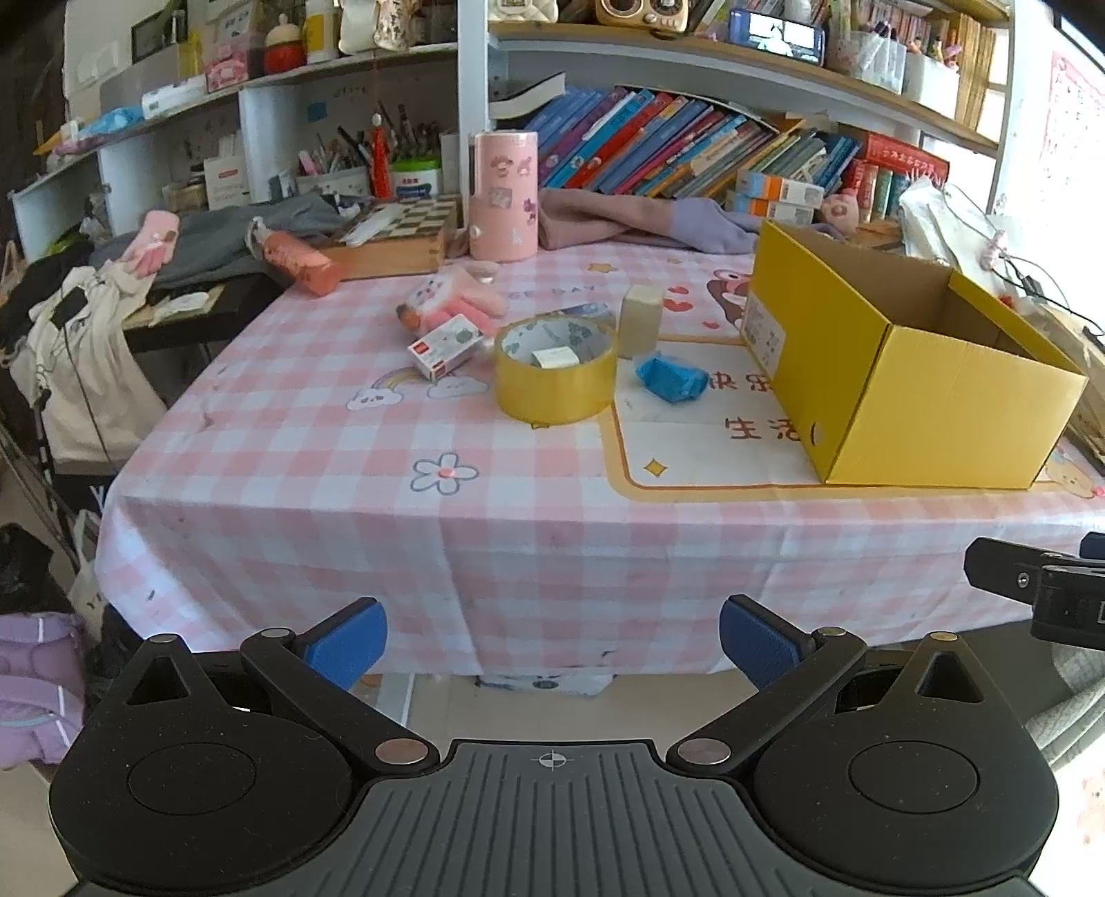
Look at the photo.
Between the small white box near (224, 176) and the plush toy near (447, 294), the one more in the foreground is the plush toy.
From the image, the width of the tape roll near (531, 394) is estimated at 0.079 metres.
